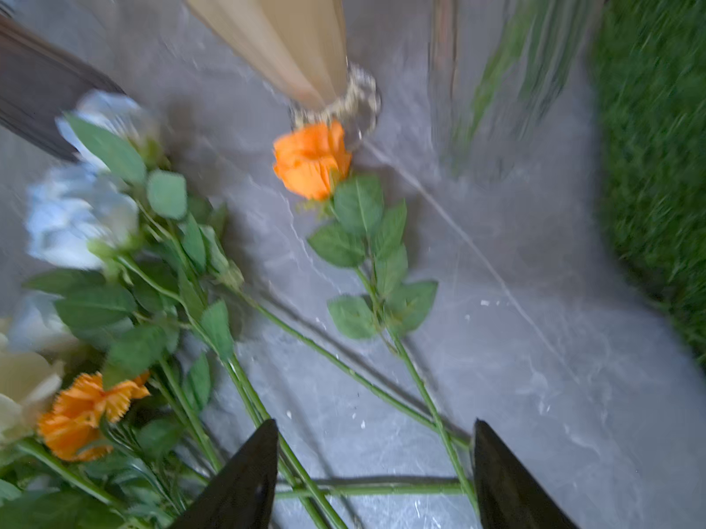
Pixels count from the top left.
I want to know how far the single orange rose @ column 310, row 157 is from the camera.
0.245 metres

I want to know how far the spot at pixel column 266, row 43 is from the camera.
0.176 metres

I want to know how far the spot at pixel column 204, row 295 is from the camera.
0.270 metres

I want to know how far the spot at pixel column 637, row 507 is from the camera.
0.181 metres

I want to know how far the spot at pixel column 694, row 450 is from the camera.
0.178 metres

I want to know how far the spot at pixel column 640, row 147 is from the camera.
0.192 metres

